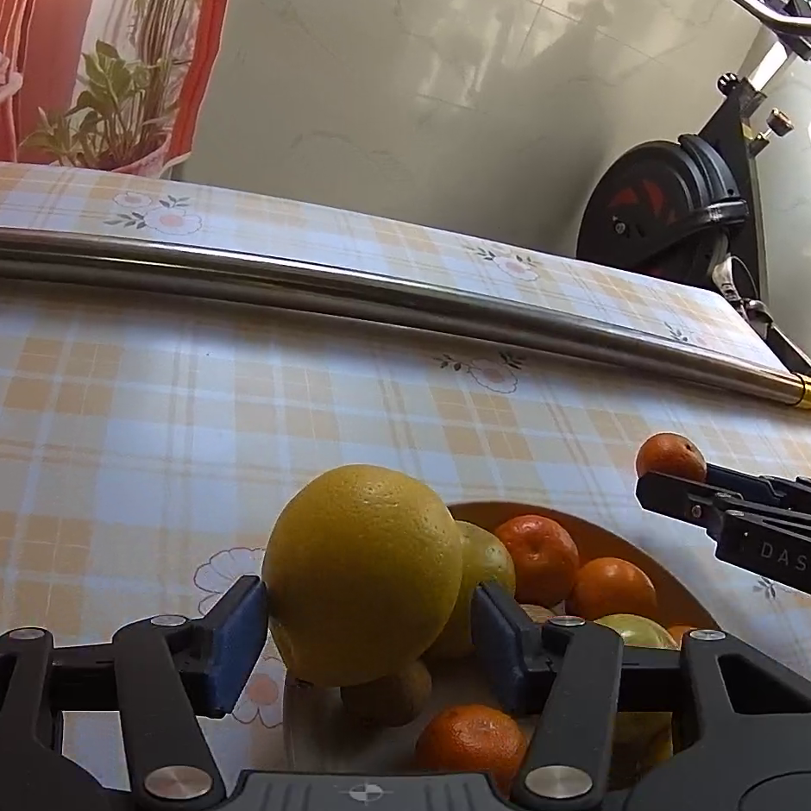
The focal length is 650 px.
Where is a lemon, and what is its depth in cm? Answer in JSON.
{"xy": [362, 556], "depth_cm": 13.5}
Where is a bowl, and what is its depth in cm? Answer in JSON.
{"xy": [324, 738], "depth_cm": 17.7}
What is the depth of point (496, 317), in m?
0.38
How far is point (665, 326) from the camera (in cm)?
52.0
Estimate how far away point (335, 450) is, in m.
0.29
